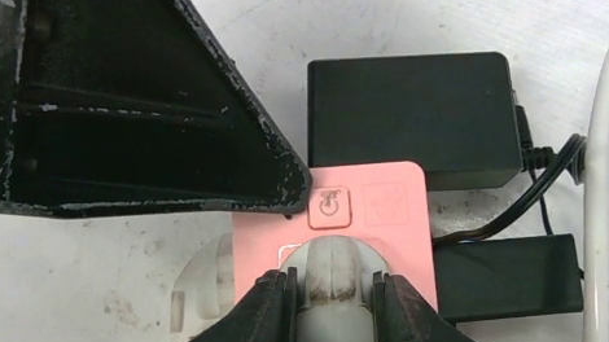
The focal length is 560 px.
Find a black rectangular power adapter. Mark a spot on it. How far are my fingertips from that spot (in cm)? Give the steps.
Where the fingertips would meet: at (334, 283), depth ≈ 14.9 cm
Black rectangular power adapter: at (416, 108), depth ≈ 19.2 cm
Ahead = object depth - fingertip depth = 19.2 - 14.9 = 4.3 cm
Right of the fingertips ≈ 2.7 cm
Down from the fingertips ≈ -5.4 cm
Distance = √(ahead² + right² + down²) = √(4.3² + 2.7² + (-5.4)²) = 7.4 cm
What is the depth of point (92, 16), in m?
0.12
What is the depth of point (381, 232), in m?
0.17
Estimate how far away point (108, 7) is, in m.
0.12
